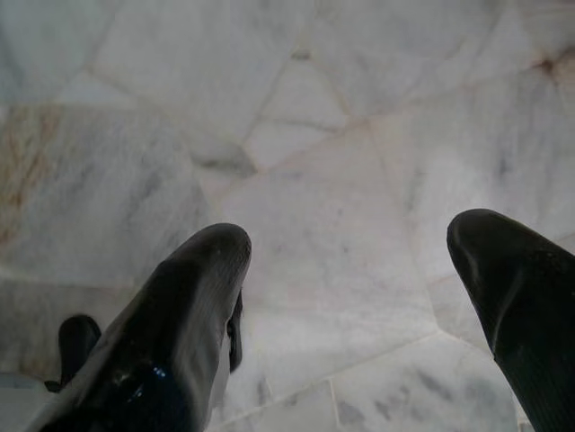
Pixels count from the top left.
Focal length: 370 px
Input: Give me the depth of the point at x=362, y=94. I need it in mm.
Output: Depth: 685 millimetres.
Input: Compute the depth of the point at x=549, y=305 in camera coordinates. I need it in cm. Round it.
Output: Maybe 6 centimetres.
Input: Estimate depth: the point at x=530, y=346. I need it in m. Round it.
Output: Close to 0.07 metres.
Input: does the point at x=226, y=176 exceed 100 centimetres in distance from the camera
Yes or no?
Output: No
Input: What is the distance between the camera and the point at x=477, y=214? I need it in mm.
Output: Depth: 99 millimetres.
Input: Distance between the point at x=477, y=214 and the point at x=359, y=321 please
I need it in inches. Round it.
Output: They're about 24 inches apart.
